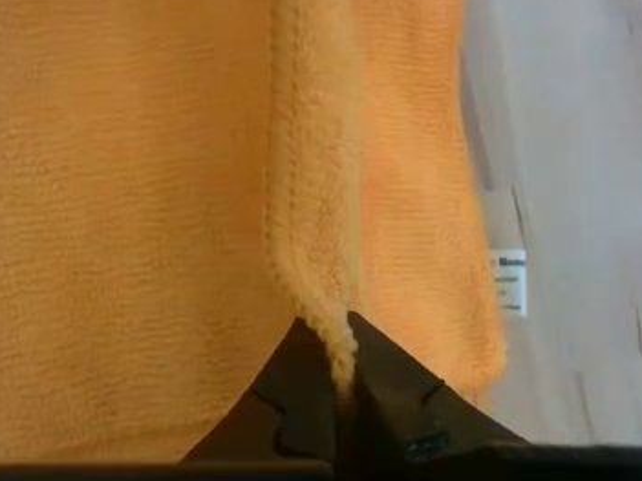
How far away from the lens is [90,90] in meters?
0.133

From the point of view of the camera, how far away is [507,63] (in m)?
0.207

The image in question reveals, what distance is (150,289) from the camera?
0.133 metres

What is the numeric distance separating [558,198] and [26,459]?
17.8 cm

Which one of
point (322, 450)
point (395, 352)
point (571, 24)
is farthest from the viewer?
point (571, 24)

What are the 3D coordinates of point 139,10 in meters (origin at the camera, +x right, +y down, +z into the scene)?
(-0.044, -0.056, 0.140)

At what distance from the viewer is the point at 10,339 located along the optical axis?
118mm

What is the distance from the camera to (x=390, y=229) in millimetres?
165

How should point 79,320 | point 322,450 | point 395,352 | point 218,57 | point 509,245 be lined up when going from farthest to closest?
point 509,245, point 218,57, point 79,320, point 395,352, point 322,450

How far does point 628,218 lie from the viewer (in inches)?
8.83

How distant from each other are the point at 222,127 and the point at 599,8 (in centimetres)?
16.9

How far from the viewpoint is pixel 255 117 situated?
0.147 meters

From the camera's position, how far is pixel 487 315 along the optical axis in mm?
178

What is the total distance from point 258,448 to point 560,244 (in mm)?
171

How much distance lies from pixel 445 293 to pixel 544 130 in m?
0.077

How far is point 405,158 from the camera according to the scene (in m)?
0.173

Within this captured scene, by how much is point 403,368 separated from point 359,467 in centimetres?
1.4

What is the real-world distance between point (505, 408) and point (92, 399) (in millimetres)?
122

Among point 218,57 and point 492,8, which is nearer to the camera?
point 218,57

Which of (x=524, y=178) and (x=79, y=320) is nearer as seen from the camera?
(x=79, y=320)

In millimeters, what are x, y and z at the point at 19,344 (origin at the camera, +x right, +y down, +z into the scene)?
(-63, 22, 118)

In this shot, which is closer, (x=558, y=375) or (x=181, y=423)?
(x=181, y=423)

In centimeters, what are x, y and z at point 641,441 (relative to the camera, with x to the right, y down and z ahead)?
(10.7, 6.8, 21.1)
